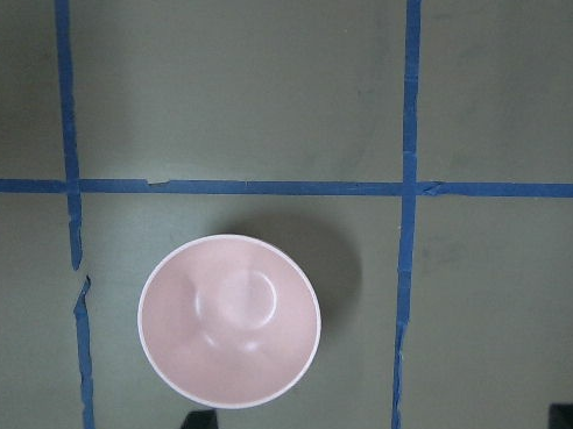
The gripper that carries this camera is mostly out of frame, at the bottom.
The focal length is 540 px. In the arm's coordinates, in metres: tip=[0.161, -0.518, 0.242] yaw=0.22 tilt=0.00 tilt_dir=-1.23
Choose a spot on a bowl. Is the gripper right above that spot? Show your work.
Bowl: pixel (230, 324)
Going straight down, the gripper lands at: (358, 266)
Offset right in the picture ≈ -0.097 m
Offset up in the picture ≈ -0.042 m
Picture right, in the arm's axes = (cos(yaw), sin(yaw)) = (cos(0.22), sin(0.22)) = (0.976, 0.218)
Picture up, in the arm's axes = (-sin(yaw), cos(yaw)) = (-0.218, 0.976)
Move = offset right × picture right + offset up × picture up = -0.097 × (0.976, 0.218) + (-0.042) × (-0.218, 0.976) = (-0.086, -0.062) m
New position = tip + move = (0.161, -0.518) + (-0.086, -0.062) = (0.075, -0.580) m
Length of the move = √((-0.086)² + (-0.062)²) = 0.106 m
Lined up (within 0.02 m)? 0.106 ≥ 0.02, so no
